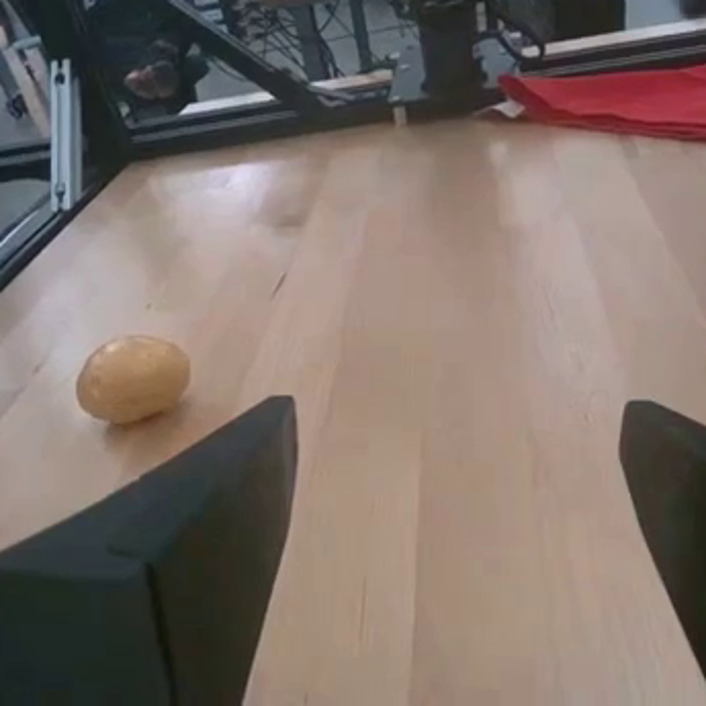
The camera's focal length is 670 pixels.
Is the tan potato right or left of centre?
Left.

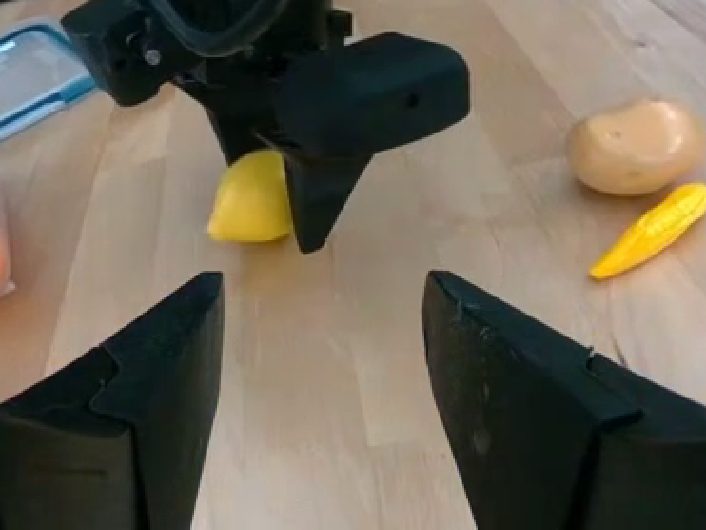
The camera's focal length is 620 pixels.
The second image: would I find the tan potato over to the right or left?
Right.

